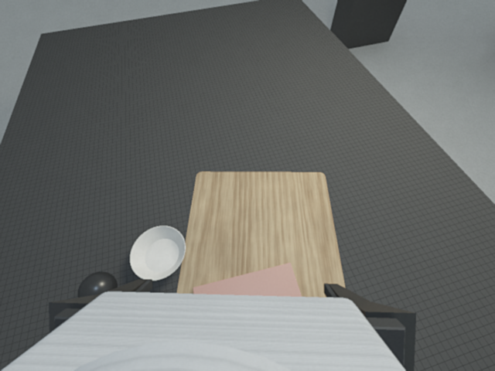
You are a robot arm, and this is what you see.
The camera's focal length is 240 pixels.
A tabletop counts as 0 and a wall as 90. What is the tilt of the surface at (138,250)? Around 53°
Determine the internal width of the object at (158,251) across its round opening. Around 3.8 inches
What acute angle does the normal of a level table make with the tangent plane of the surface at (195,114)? Around 90°
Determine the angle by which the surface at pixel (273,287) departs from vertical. Around 90°
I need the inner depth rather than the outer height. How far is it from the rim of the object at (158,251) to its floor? Around 0.9 inches
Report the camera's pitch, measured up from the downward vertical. Around 32°
